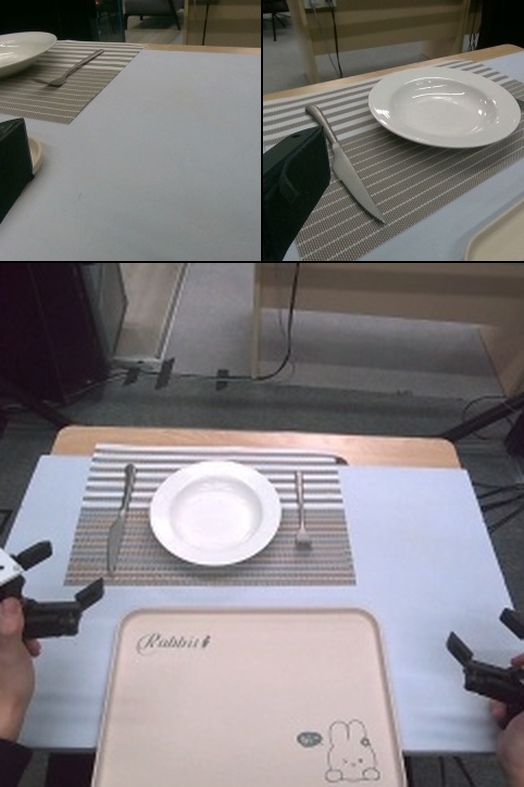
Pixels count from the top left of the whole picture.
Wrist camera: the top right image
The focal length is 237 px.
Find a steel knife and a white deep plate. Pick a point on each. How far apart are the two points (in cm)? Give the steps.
Steel knife: pixel (344, 165), depth ≈ 27.1 cm
White deep plate: pixel (445, 106), depth ≈ 37.7 cm
Gap across the image ≈ 15.0 cm
Depth gap = 37.7 − 27.1 = 10.6 cm
Total distance = √(gap across the image² + depth gap²) = √(15.0² + 10.6²) = 18.4 cm
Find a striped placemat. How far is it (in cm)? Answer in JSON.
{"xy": [417, 175], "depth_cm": 26.9}
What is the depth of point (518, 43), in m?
1.36
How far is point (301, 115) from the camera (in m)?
0.35
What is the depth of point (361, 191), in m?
0.24
